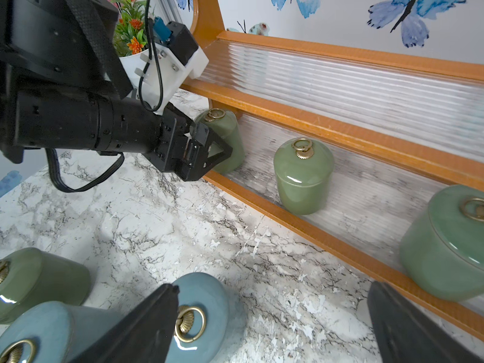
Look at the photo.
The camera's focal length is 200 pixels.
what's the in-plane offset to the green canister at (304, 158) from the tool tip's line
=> right by 36 mm; up by 3 mm
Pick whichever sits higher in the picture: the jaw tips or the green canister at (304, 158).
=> the green canister at (304, 158)
